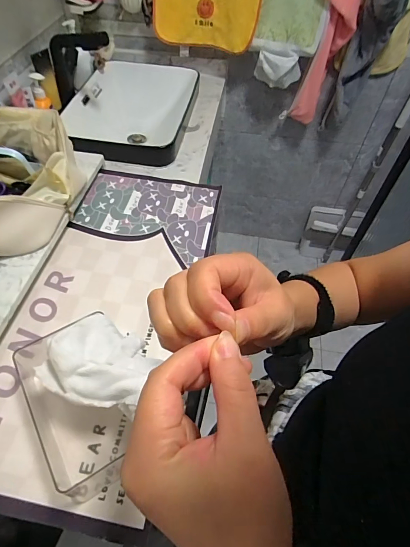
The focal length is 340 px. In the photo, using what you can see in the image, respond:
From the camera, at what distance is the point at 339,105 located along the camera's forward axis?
993 millimetres

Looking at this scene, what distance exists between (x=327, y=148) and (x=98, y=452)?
44.92 inches

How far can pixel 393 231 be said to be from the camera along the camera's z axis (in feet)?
4.084

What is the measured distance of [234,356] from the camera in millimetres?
163

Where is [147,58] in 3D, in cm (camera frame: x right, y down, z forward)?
(-17.6, -64.3, 102.6)

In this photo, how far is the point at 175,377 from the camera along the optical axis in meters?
0.155

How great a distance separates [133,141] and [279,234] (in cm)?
76.2

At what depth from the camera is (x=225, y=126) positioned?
1.186 meters

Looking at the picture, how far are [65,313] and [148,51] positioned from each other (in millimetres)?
886

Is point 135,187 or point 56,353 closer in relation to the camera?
point 56,353

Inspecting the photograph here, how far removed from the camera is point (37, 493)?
0.369 m

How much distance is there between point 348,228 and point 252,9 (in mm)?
771

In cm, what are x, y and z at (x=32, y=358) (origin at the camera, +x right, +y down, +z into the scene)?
(-24.5, 12.0, 46.5)

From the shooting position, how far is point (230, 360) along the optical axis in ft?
0.530

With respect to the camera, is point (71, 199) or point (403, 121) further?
point (403, 121)

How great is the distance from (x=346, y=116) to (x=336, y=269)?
0.832m

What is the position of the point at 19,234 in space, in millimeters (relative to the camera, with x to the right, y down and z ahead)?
(-285, -59, 507)

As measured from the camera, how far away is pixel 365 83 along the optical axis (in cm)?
97.2

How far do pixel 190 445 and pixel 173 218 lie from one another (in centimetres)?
53.2

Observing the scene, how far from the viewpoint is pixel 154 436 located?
137 millimetres

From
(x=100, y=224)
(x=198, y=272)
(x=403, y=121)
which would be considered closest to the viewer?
(x=198, y=272)

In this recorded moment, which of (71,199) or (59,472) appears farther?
(71,199)

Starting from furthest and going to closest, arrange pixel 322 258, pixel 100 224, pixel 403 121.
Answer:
pixel 322 258 → pixel 403 121 → pixel 100 224
